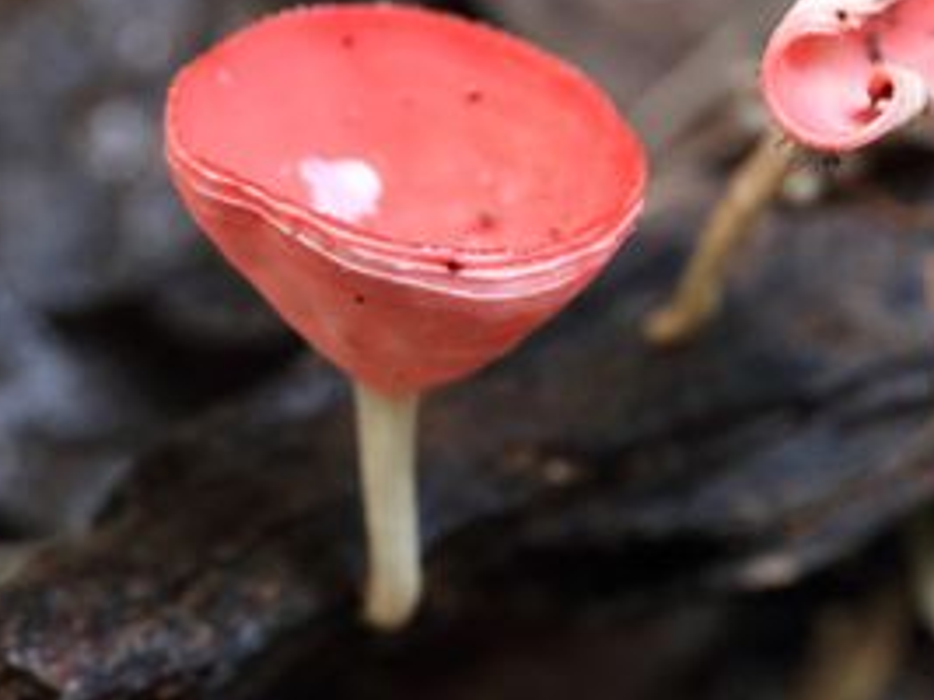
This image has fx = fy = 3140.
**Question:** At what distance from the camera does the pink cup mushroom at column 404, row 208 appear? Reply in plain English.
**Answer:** The pink cup mushroom at column 404, row 208 lies at roughly 0.211 metres from the camera.

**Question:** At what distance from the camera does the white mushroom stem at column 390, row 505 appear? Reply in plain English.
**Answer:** The white mushroom stem at column 390, row 505 lies at roughly 0.218 metres from the camera.

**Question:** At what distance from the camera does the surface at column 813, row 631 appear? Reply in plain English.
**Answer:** The surface at column 813, row 631 lies at roughly 0.277 metres from the camera.

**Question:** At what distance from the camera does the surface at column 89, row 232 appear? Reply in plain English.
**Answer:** The surface at column 89, row 232 lies at roughly 0.302 metres from the camera.

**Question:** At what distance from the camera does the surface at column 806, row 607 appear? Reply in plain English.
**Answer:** The surface at column 806, row 607 lies at roughly 0.278 metres from the camera.

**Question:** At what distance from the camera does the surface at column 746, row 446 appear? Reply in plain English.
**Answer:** The surface at column 746, row 446 lies at roughly 0.246 metres from the camera.

